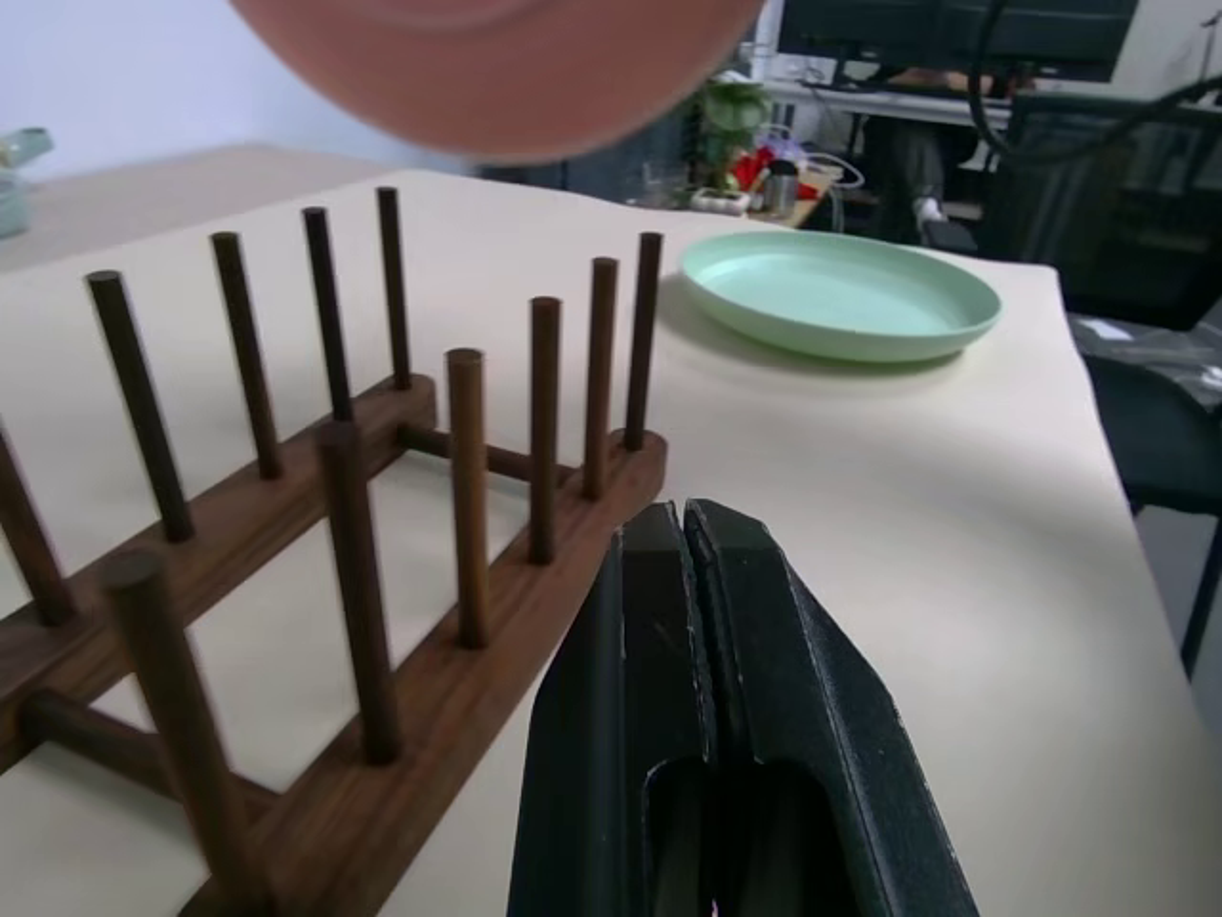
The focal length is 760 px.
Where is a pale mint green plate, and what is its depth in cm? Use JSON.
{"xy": [821, 295], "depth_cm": 49.2}
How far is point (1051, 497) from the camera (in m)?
0.302
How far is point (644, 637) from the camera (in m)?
0.070
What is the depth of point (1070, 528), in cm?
28.5
